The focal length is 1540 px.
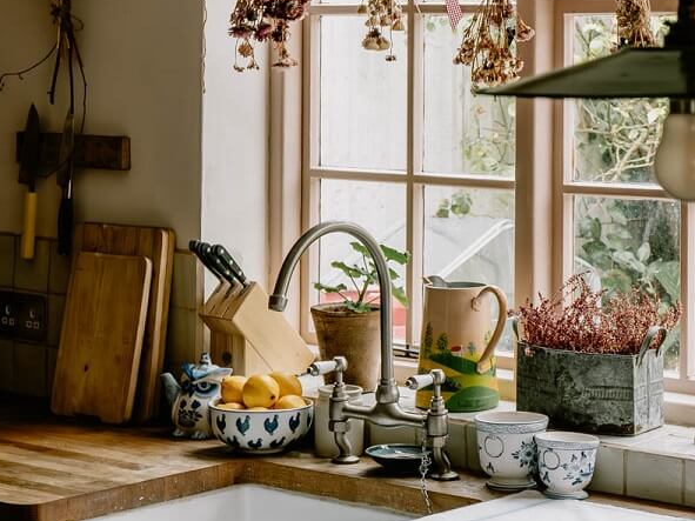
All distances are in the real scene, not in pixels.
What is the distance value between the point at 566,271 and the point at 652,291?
0.70 ft

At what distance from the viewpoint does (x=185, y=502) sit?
120 inches

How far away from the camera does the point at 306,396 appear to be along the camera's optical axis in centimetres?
332

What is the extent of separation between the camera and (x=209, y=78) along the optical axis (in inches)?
135

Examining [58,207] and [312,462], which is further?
[58,207]

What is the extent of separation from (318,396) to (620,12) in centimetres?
101

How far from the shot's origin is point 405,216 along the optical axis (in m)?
3.41

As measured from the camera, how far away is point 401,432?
3162 millimetres

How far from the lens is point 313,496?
3056 millimetres

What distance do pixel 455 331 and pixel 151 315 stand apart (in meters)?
0.74

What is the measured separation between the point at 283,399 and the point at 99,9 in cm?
105

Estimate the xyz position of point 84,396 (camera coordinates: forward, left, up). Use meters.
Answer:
(3.51, 0.59, -0.30)

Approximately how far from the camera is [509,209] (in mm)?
3237

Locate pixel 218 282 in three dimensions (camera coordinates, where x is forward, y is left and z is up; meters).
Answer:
(3.49, 0.29, -0.05)

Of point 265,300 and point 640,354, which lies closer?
point 640,354

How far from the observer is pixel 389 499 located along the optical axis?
2.92 metres

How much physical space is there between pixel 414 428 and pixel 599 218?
57 cm

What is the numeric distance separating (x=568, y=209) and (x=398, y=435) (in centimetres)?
58

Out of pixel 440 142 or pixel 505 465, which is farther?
pixel 440 142

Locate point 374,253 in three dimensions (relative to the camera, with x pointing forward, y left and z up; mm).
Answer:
(3148, -55, 14)

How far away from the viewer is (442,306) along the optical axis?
3122 millimetres
